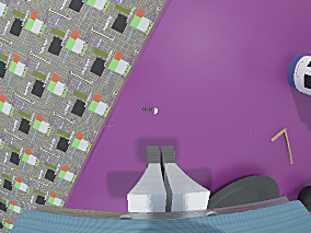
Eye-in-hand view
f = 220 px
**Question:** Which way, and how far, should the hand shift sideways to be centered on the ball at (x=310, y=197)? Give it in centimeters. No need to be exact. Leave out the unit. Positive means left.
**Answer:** -31

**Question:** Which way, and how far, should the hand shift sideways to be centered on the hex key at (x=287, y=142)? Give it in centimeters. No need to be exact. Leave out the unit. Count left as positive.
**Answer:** -22

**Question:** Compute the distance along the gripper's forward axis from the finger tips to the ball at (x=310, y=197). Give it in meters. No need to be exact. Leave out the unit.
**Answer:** 0.12

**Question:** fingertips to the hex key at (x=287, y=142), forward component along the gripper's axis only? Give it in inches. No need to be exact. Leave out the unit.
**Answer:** 6

